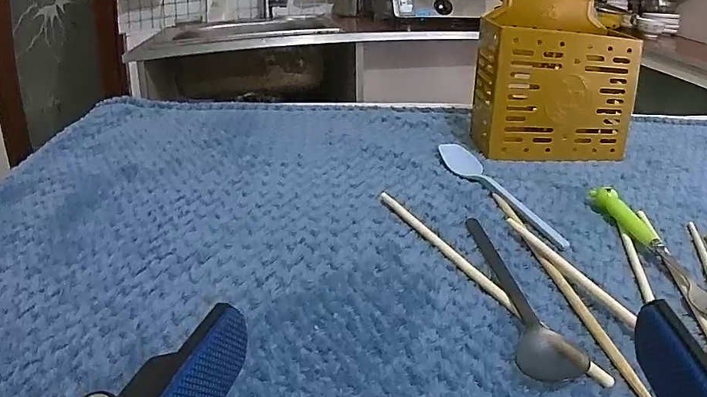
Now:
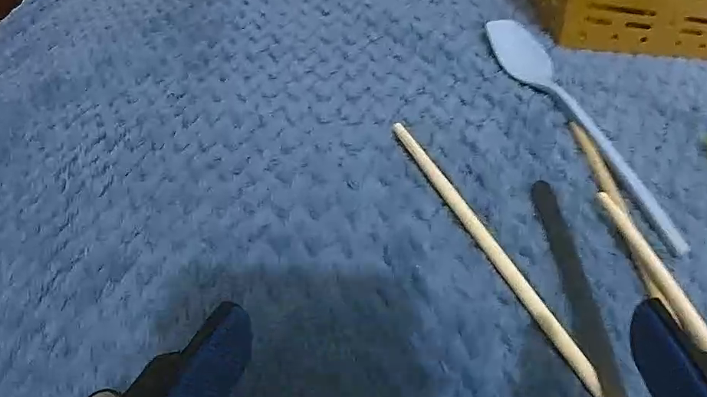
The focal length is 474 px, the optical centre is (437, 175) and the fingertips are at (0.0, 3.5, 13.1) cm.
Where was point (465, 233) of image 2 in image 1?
[424, 241]
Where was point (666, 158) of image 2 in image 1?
[558, 208]
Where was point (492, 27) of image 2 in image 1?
[442, 148]
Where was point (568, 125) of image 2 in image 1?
[491, 194]
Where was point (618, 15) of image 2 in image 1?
[526, 133]
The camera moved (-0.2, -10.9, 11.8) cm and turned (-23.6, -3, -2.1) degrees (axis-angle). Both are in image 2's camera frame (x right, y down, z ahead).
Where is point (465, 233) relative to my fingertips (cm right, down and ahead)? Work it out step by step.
Same point in image 1: (424, 241)
Lens distortion: small
With the camera's turn undone = (424, 241) rotated by (23.6, 3, 2.1) degrees = (450, 42)
Disparity in y = 42 − 233 = -191 px
Pixels from centre = 42 − 175 = -133 px
Depth = (focal length × move down − pixels from centre × move ahead) ÷ disparity = (474 × (-10.9) − (-133) × 11.8) ÷ (-191) = (-5166.6 − (-1569.4)) ÷ (-191) = -3597.2 ÷ (-191) = 18.8 cm
Right of the camera = (x − centre x) × depth ÷ focal length = (465 − 437) × 18.8 ÷ 474 = 1.1 cm
Down from the camera = (y − centre y) × depth ÷ focal length = (233 − 175) × 18.8 ÷ 474 = 2.3 cm
Offset = (right, down, depth) − fingertips = (1.1, 2.3, 18.8) − (0.0, 3.5, 13.1) = (1.1, -1.2, 5.7) cm
Between the fingers? no
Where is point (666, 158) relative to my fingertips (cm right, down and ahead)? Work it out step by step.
Same point in image 1: (558, 208)
Lens distortion: large, but it mostly cancels out here
With the camera's turn undone = (558, 208) rotated by (23.6, 3, 2.1) degrees = (595, 10)
Disparity in y = 10 − 158 = -148 px
Pixels from centre = 10 − 175 = -165 px
Depth = (focal length × move down − pixels from centre × move ahead) ÷ disparity = (474 × (-10.9) − (-165) × 11.8) ÷ (-148) = (-5166.6 − (-1947)) ÷ (-148) = -3219.6 ÷ (-148) = 21.8 cm
Right of the camera ≈ 11.5 cm
Down from the camera ≈ -0.9 cm
Offset = (right, down, depth) − fingertips = (11.5, -0.9, 21.8) − (0.0, 3.5, 13.1) = (11.5, -4.4, 8.7) cm
Between the fingers? no
